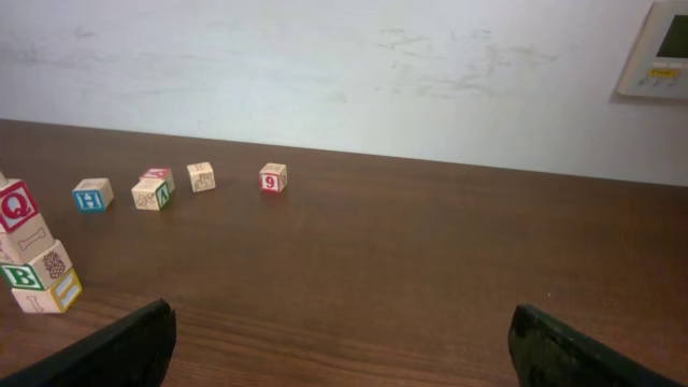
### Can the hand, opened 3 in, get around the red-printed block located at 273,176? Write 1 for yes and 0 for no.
1

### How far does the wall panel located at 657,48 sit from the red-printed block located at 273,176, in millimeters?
Around 562 mm.

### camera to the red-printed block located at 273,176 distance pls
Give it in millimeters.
Maybe 487 mm.

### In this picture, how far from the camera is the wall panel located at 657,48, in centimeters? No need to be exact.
Roughly 48 cm.

